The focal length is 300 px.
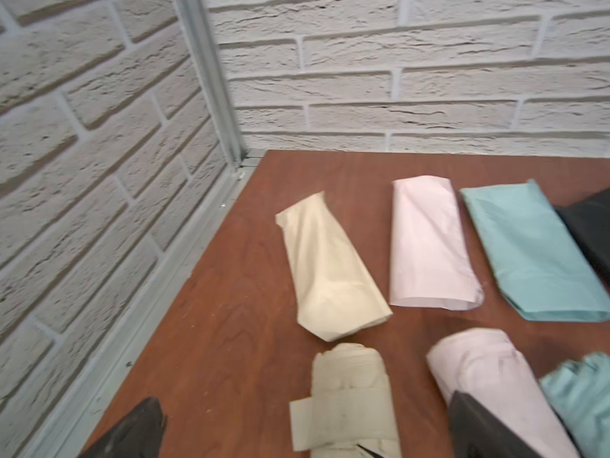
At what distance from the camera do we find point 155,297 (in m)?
0.395

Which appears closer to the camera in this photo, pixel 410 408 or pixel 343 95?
pixel 410 408

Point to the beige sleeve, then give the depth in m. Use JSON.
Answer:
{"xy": [327, 267], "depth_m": 0.308}

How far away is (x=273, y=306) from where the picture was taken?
32.6cm

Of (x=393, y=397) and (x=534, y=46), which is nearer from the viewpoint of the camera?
(x=393, y=397)

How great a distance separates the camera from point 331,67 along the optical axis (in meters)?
0.473

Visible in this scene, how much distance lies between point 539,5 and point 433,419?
0.463 metres

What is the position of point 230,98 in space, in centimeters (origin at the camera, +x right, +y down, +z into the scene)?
(-13.4, -21.8, 54.0)

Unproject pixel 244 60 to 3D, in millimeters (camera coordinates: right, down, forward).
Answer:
(-101, -260, 500)

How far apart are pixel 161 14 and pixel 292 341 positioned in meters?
0.433

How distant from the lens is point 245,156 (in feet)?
1.967

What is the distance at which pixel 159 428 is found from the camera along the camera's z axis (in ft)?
0.297

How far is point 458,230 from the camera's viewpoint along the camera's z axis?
0.343 m

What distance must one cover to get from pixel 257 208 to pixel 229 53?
0.827ft

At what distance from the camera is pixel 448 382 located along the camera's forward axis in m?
0.219

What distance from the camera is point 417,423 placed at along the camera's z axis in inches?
9.03

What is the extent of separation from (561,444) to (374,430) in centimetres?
11.4

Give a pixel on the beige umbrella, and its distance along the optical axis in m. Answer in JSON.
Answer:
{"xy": [351, 413], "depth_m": 0.201}

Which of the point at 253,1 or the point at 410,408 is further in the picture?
the point at 253,1
